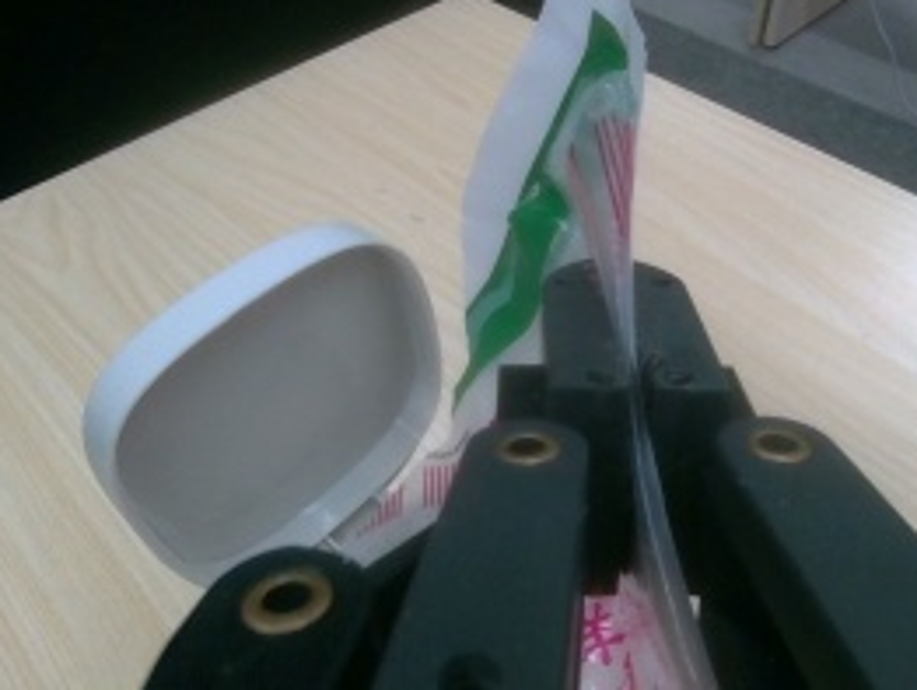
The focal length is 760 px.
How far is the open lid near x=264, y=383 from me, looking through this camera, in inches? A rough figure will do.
6 in
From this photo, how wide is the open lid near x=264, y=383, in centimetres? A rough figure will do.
7 cm
